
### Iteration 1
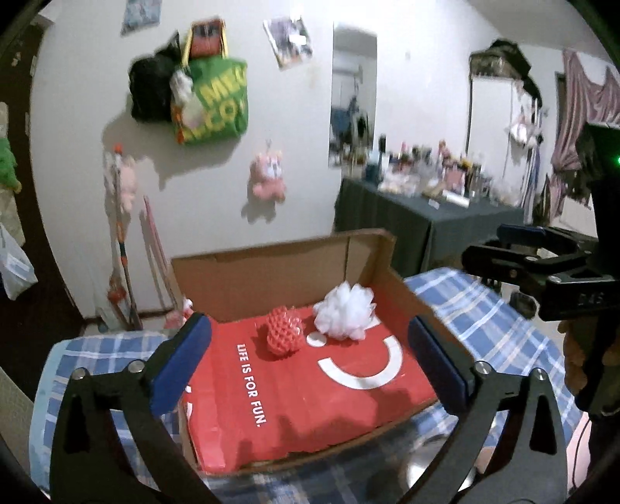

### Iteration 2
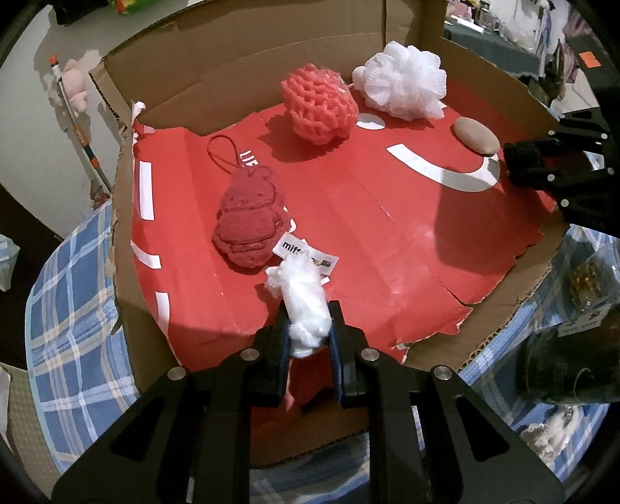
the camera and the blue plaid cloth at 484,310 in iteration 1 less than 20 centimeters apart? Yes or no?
No

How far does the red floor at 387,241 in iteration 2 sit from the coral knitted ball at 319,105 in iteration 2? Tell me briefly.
I get 10.4 centimeters.

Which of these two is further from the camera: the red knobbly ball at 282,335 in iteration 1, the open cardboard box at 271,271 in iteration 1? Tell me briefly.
The open cardboard box is the farther one.

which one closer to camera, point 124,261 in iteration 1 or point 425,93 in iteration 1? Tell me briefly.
Pretty sure it's point 124,261 in iteration 1.

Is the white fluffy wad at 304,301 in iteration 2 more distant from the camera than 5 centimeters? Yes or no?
Yes

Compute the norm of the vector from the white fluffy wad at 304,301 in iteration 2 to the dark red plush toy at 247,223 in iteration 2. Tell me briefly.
Close to 5.4 centimeters.

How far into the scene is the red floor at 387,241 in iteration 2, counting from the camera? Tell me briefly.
About 14.4 centimeters.

